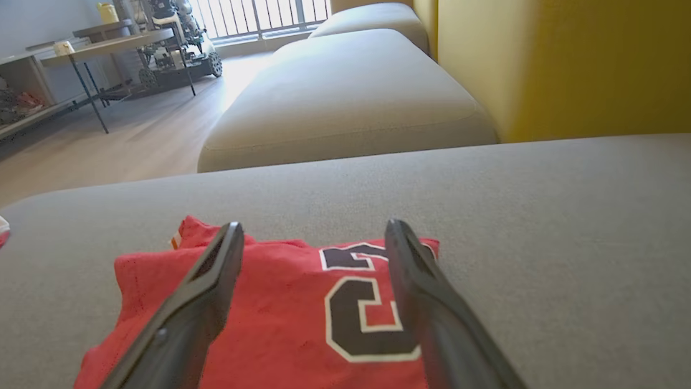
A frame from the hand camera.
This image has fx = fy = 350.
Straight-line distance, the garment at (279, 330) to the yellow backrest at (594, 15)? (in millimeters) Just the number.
567
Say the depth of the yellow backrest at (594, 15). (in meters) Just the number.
0.492
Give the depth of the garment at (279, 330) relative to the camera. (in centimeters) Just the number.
17.9
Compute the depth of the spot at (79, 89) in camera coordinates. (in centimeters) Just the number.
233.0
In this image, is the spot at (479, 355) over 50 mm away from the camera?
yes
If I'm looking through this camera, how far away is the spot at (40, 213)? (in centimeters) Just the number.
41.5
